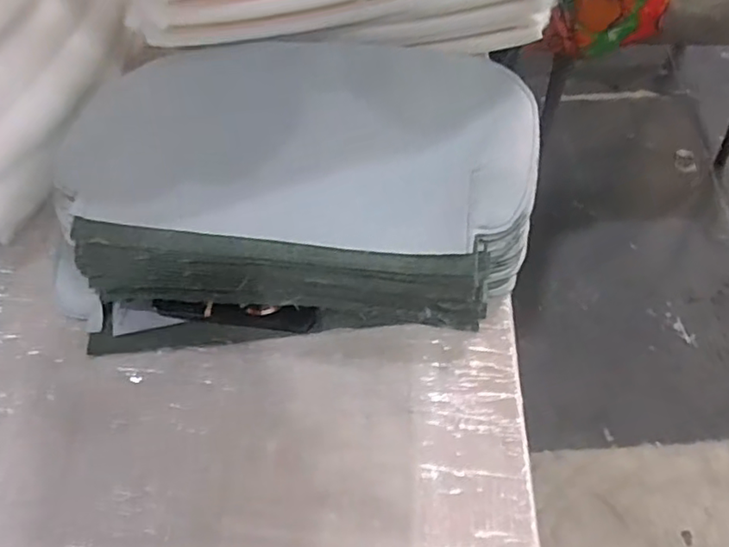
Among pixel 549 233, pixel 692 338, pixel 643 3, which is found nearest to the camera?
pixel 643 3

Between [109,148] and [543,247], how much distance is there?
1.100 m

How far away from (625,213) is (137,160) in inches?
48.50

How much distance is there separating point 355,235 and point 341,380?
0.136 m

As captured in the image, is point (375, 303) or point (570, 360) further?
point (570, 360)

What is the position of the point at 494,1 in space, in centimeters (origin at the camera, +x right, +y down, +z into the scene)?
(14.4, -30.1, 67.4)

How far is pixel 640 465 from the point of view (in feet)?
4.057

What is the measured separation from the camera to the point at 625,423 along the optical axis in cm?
127.1

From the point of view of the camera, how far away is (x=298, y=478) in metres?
0.531

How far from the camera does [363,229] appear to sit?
570mm

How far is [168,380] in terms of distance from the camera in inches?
23.06

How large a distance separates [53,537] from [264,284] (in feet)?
0.917

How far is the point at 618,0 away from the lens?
1164 mm

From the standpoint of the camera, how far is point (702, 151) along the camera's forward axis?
5.230ft

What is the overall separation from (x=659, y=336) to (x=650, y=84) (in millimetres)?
749

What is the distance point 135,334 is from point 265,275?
0.155 m

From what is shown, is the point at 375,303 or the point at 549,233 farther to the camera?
the point at 549,233

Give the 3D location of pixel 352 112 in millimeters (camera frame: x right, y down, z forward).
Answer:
(-12, -166, 630)

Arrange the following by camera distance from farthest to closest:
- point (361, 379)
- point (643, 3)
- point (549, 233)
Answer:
point (549, 233) > point (643, 3) > point (361, 379)

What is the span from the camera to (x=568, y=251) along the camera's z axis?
58.00 inches

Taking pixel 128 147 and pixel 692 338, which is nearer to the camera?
pixel 128 147

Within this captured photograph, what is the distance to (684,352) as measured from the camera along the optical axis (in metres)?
1.324

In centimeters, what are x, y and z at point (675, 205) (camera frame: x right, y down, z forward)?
(76.3, -16.6, 147.6)
